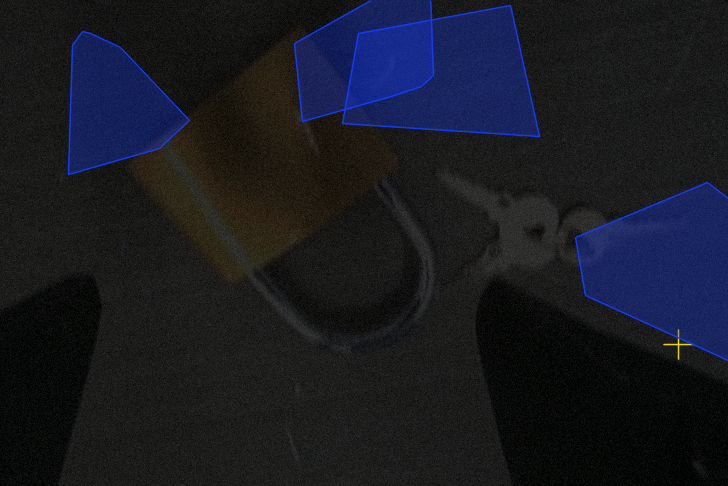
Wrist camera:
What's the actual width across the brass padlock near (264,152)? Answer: 2.5 in
